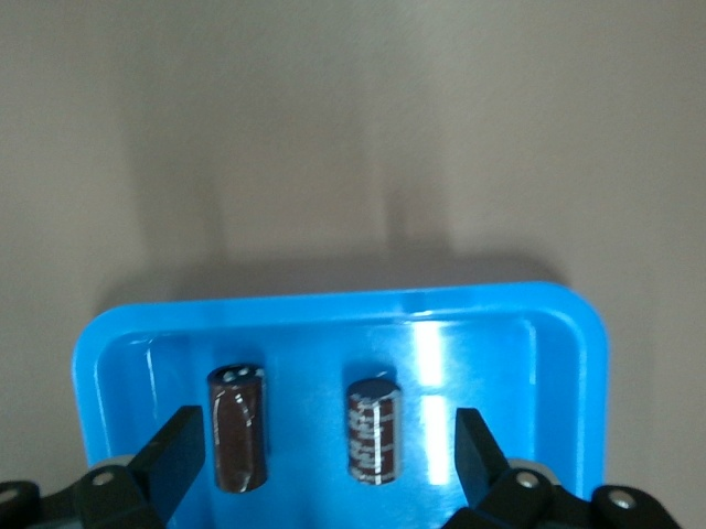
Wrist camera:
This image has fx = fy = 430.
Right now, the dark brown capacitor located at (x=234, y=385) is 7.3 centimeters from the gripper tips.
